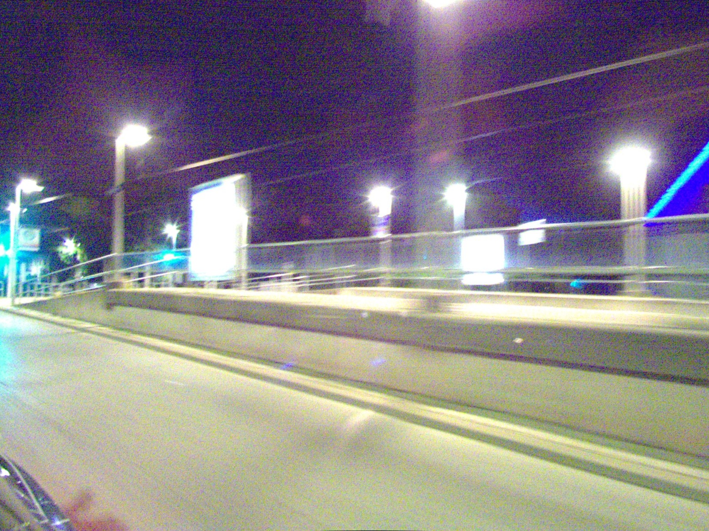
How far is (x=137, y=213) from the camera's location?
5009cm

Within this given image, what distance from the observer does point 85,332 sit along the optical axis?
10992 millimetres

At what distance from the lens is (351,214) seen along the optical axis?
54771mm

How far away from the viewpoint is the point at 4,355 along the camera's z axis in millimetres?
7912

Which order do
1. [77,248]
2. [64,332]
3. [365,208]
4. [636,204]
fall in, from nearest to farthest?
[64,332] → [636,204] → [365,208] → [77,248]

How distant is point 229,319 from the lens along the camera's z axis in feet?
25.8

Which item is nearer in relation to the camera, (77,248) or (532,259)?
(532,259)

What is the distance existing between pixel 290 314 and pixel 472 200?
36865 millimetres

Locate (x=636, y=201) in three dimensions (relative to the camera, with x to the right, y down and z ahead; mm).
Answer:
(8729, -1937, 13290)

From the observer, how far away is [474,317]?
4.47 meters

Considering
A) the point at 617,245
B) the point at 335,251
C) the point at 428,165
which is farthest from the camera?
the point at 335,251

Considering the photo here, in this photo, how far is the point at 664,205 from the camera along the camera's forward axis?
1188 inches

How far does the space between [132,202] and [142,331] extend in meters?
44.6

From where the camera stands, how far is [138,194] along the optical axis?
164 feet

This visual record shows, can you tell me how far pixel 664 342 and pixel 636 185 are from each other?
12.2m

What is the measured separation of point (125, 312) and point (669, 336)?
1122 cm

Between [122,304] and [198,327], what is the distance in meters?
3.86

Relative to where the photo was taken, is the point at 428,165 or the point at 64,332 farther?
the point at 64,332

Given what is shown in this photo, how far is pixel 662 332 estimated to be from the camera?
334cm

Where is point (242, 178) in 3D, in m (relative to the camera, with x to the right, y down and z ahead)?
(-2.04, -1.56, 8.22)

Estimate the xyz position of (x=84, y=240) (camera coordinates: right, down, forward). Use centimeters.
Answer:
(-3460, -312, 5860)

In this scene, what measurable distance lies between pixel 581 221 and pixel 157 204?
5098cm

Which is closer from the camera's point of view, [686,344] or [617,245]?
[686,344]
